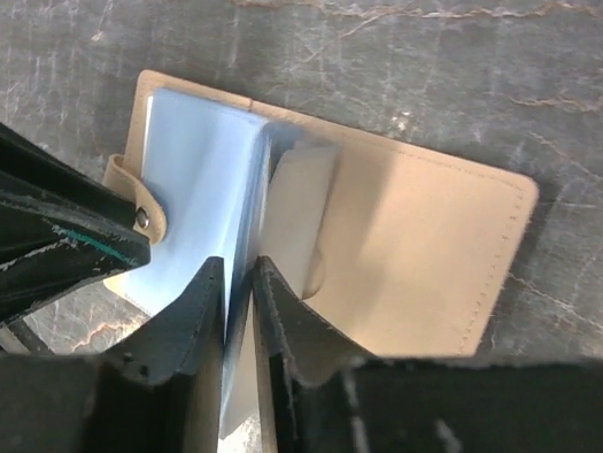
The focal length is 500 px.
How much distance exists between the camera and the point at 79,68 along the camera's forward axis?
9.11 inches

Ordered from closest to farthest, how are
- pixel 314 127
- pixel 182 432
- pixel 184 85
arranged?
1. pixel 182 432
2. pixel 314 127
3. pixel 184 85

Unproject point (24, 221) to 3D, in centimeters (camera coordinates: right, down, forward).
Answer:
(-9.3, -0.2, 15.7)

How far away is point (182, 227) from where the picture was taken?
7.63 inches

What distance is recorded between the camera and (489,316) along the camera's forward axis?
16.1 cm

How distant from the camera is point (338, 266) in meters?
0.180

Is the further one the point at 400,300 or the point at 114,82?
the point at 114,82

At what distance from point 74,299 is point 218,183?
0.117 metres

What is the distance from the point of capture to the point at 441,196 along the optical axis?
0.539ft

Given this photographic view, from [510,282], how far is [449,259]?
0.018 metres

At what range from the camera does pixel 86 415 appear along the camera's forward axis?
3.3 centimetres

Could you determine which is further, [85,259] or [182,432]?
[85,259]

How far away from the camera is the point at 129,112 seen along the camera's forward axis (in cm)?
21.9

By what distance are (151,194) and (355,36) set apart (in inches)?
3.91

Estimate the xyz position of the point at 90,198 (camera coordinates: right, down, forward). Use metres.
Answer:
(-0.083, -0.011, 0.186)

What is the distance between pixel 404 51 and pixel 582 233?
0.251ft

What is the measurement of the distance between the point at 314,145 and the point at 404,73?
0.038m

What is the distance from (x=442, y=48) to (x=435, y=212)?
0.170ft

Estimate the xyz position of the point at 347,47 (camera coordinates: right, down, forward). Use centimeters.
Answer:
(1.6, -6.2, 17.4)

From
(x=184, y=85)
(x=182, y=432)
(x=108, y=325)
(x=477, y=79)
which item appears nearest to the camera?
(x=182, y=432)

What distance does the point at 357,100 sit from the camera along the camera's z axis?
174 millimetres

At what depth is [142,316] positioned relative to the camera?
0.740ft

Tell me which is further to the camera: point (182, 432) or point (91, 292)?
point (91, 292)
